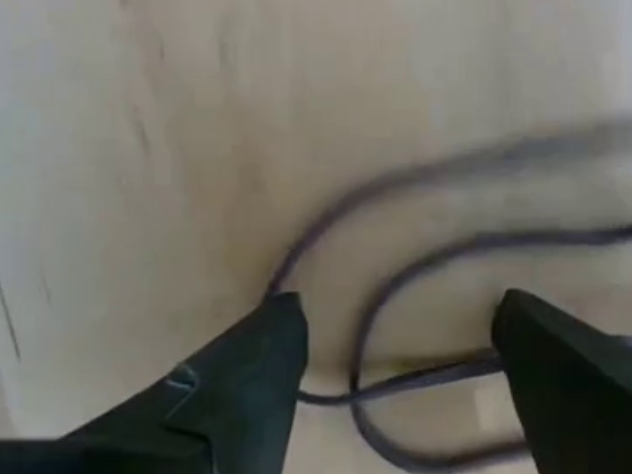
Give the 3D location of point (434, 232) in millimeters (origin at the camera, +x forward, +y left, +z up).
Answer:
(109, -23, 1)

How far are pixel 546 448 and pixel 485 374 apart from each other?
26mm

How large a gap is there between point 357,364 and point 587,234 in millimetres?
51

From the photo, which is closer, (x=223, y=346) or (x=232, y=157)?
(x=223, y=346)

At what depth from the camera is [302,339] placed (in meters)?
0.106

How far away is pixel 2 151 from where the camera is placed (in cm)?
11.2

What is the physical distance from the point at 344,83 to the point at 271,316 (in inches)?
1.78

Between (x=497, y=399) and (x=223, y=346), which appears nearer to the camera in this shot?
(x=223, y=346)

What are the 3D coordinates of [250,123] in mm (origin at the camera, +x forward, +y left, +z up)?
(108, 12, 21)

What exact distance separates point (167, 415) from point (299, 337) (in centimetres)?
4.1

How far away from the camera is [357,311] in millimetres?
112

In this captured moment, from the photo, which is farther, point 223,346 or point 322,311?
point 322,311

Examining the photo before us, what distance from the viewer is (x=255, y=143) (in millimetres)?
109

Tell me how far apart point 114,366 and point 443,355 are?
65 mm

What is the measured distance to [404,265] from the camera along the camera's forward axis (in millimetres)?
110

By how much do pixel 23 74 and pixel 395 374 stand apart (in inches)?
3.57

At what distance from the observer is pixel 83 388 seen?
0.117 meters

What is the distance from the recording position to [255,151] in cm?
10.9

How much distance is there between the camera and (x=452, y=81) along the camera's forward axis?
105 millimetres

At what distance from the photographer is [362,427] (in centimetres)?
11.5

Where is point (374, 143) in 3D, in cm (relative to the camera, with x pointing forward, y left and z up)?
(10.7, -1.1, 1.8)
